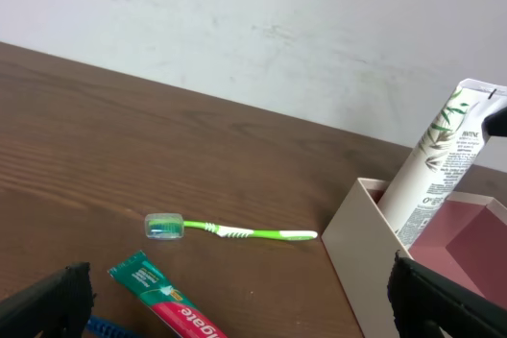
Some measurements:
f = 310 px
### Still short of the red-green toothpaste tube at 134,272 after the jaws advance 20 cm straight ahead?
Nope.

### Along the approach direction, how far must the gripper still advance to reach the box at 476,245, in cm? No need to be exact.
22 cm in the pointing direction.

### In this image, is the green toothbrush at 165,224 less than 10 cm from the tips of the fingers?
Nope.

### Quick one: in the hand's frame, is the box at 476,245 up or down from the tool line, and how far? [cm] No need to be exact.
The up/down move of the end effector in its own frame that lines it up with the box at 476,245 is 17 cm down.

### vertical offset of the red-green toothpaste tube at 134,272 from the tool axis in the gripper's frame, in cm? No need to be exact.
The gripper should go 12 cm down.

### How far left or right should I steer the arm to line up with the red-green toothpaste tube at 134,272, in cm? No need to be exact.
8 cm left, more or less.

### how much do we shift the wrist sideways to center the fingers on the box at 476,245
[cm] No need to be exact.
That's 29 cm right.

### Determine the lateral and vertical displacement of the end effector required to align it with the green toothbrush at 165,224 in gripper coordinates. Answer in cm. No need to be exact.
The gripper should go 7 cm left and 11 cm down.

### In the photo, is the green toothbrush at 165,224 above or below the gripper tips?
In the photo, the green toothbrush at 165,224 is above the gripper tips.

